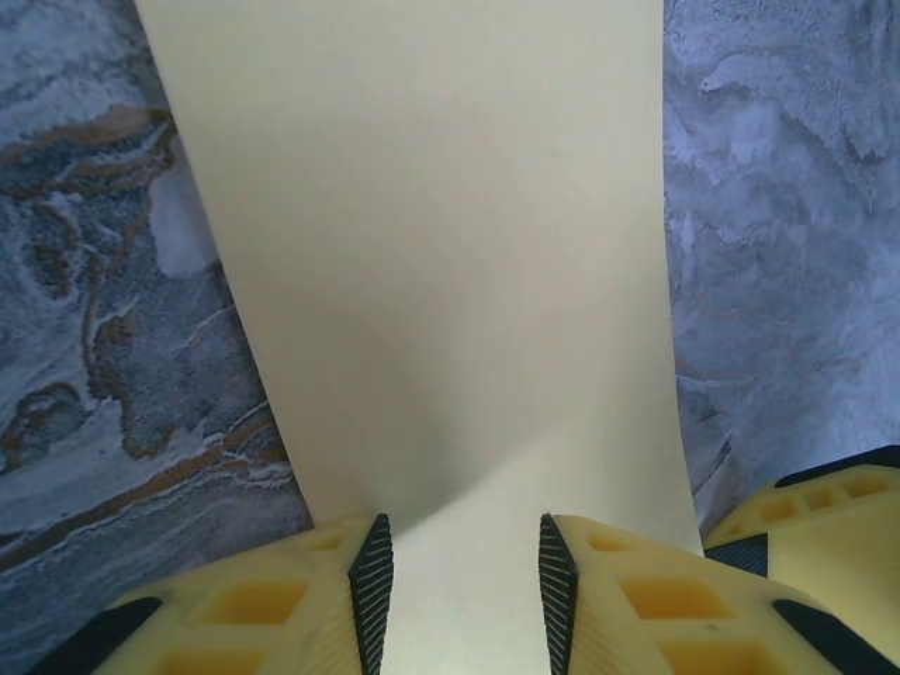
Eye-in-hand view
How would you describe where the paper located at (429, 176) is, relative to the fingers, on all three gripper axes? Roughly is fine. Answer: left: 1 centimeter; up: 6 centimeters; forward: 2 centimeters
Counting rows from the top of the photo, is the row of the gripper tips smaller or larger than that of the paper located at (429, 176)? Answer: larger
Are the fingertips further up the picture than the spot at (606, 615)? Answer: yes
